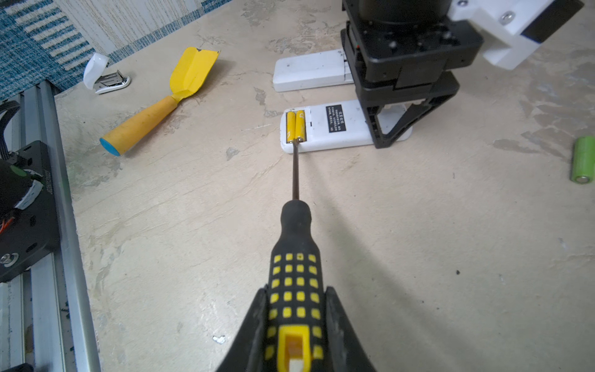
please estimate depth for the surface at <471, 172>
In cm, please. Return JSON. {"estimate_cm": 18.7}
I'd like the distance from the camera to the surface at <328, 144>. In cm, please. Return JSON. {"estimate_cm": 21.3}
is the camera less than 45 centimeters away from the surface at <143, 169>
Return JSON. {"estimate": true}
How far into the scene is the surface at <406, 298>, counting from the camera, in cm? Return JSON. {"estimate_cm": 15.0}
